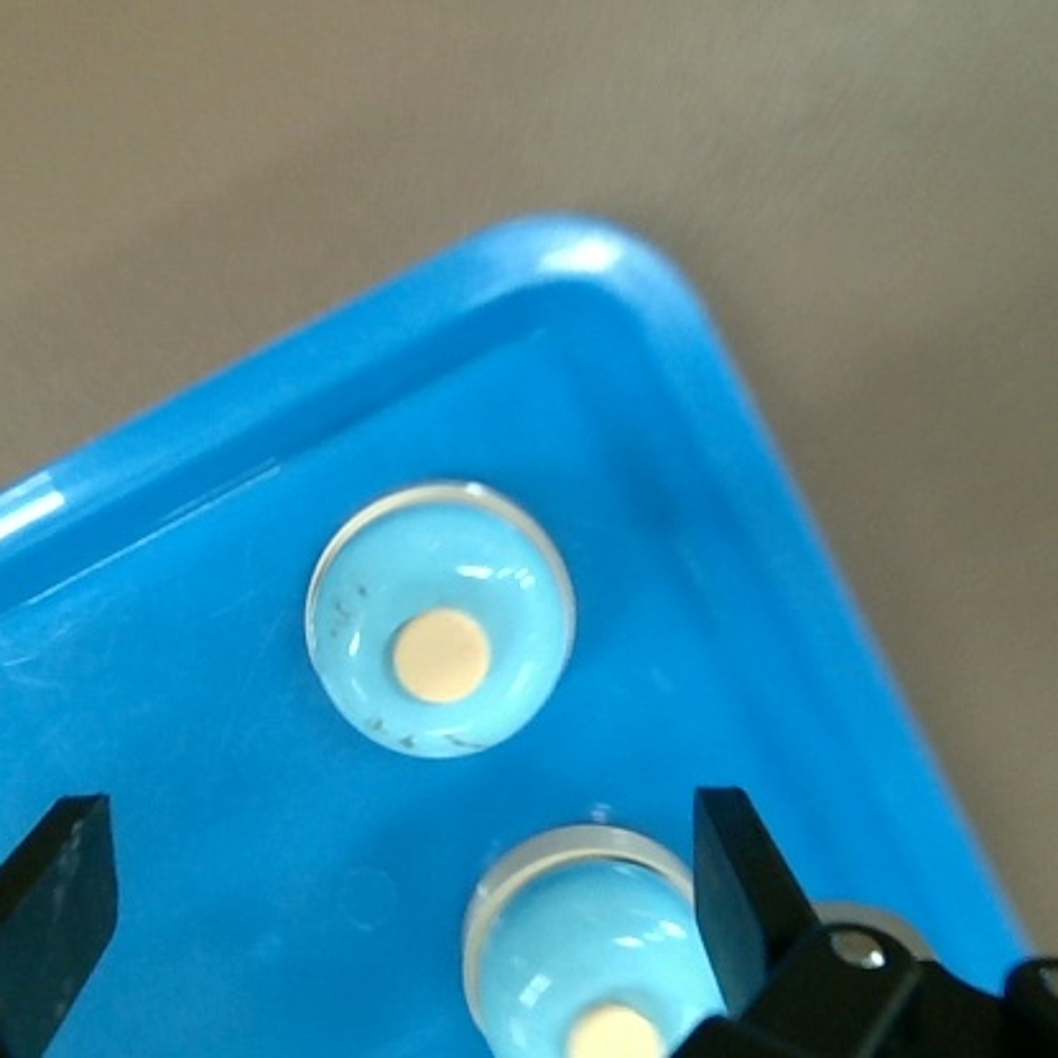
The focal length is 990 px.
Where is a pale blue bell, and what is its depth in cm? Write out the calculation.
Pixel: (437, 651)
Opposite edges: (439, 485), (439, 755)
Apparent span = 755 - 485 = 270 px
Actual span ~ 6.0 cm
Distance = focal length * actual span / apparent span = 990 * 6.0 / 270 = 22.0 cm
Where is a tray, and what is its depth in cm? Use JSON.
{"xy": [29, 679], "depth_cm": 24.8}
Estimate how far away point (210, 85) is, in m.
0.245
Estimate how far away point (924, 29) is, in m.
0.246
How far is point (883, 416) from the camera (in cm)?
25.2
